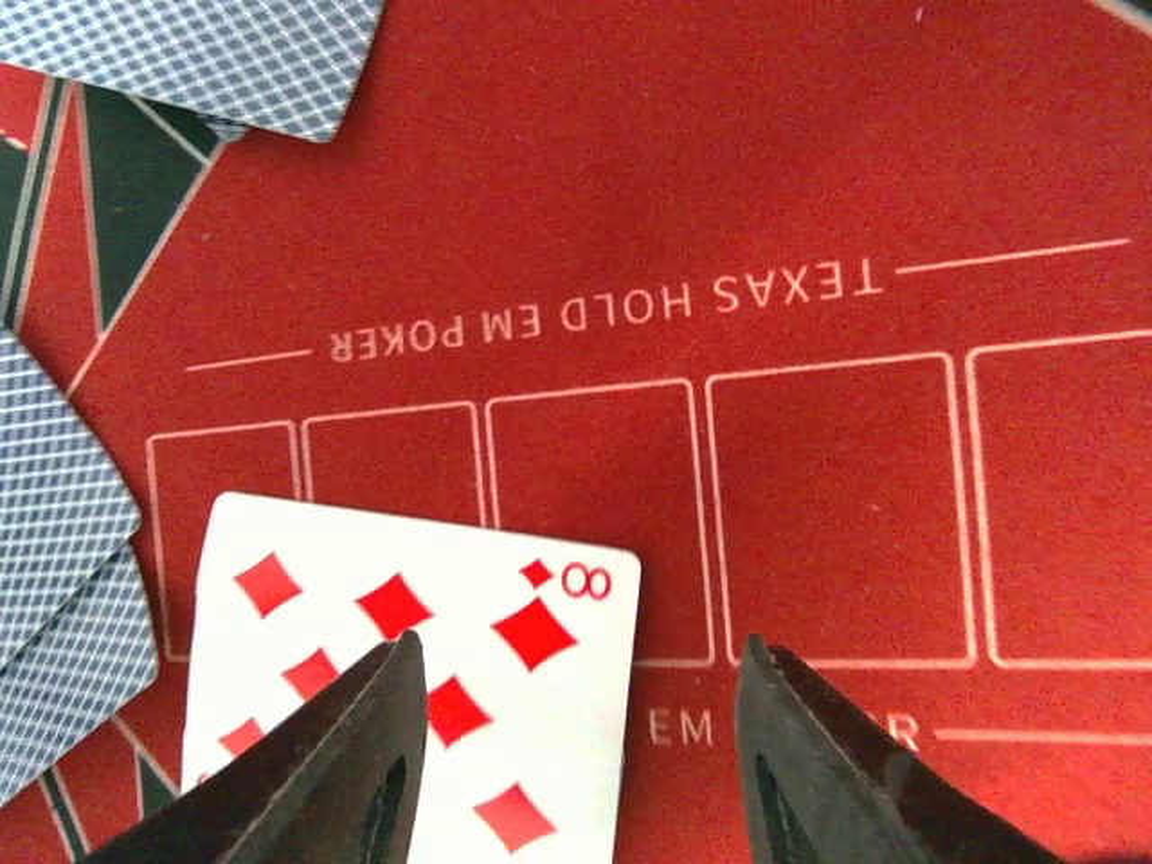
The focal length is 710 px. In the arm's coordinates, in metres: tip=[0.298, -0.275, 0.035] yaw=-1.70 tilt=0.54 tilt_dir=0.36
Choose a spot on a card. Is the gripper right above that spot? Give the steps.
Card: at (522, 620)
Going straight down, the gripper lands at: (613, 648)
Offset right in the image ≈ -0.016 m
Offset up in the image ≈ 0.003 m
Image right, in the arm's axes = (cos(yaw), sin(yaw)) = (cos(-1.70), sin(-1.70)) = (-0.129, -0.992)
Image up, in the arm's axes = (-sin(yaw), cos(yaw)) = (0.992, -0.129)
Move = offset right * image right + offset up * image up = -0.016 * (-0.129, -0.992) + 0.003 * (0.992, -0.129) = (0.005, 0.015) m
Goal = tip + move = (0.298, -0.275) + (0.005, 0.015) = (0.303, -0.260) m
Distance to move = sqrt(0.005^2 + 0.015^2) = 0.016 m
Lined up (within 0.02 m)? 0.016 < 0.02, so yes
